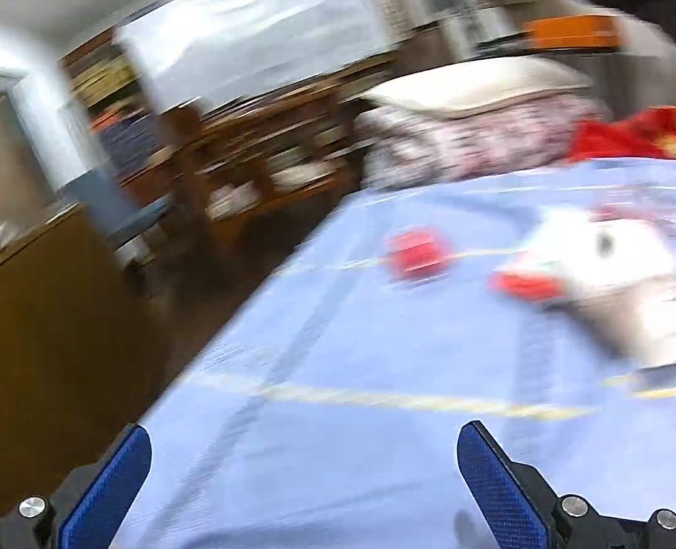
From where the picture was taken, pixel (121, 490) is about 3 in away.
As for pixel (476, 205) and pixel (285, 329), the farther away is pixel (476, 205).
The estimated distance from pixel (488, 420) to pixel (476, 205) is 11 in.
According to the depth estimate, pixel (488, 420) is 7 in from the camera.
